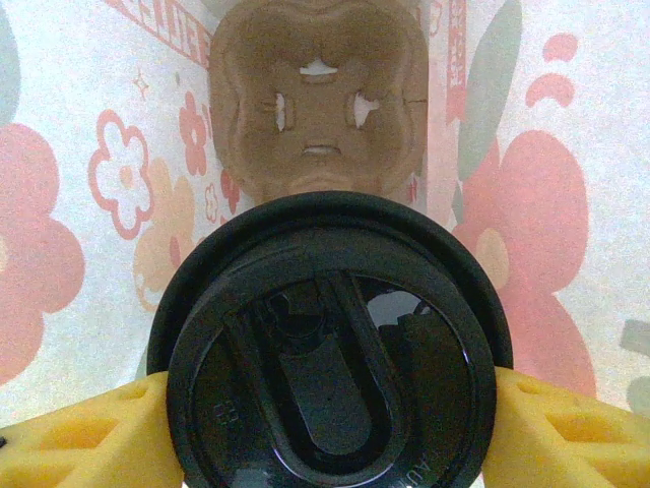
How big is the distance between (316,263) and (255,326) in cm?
1.8

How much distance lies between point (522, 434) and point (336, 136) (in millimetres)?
201

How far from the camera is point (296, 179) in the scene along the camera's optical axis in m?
0.245

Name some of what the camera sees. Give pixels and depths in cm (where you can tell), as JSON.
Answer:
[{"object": "takeout coffee", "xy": [331, 356], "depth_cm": 8.2}, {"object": "flower-printed white paper bag", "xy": [61, 132]}, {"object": "brown cardboard cup carrier", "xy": [320, 102], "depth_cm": 23.8}]

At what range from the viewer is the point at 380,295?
0.265ft

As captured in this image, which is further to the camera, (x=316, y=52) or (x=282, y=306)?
(x=316, y=52)

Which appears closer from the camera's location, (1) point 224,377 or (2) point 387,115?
(1) point 224,377

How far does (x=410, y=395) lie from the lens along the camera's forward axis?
3.28 inches

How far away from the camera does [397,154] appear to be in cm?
20.6

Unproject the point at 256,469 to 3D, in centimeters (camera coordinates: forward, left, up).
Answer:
(8.5, 1.5, -4.8)

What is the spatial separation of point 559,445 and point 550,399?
0.016 m

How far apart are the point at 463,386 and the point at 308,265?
4.1cm

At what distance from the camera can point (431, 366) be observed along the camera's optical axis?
83mm

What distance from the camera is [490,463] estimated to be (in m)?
0.084

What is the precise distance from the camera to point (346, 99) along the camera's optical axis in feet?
0.774

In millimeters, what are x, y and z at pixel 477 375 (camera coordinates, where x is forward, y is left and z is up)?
(82, -31, -27)

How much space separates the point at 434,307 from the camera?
0.081 meters
